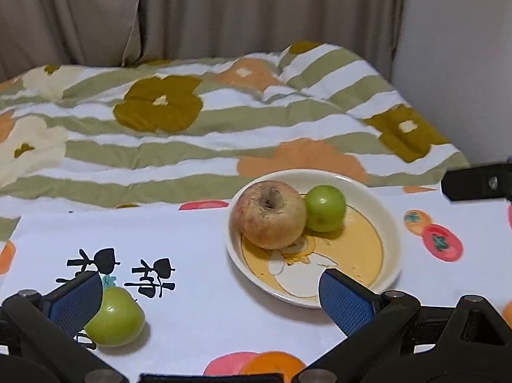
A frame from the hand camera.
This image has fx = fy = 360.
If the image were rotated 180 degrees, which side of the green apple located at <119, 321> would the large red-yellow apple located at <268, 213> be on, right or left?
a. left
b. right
a.
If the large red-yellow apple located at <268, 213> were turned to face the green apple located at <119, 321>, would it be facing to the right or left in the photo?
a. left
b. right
a.
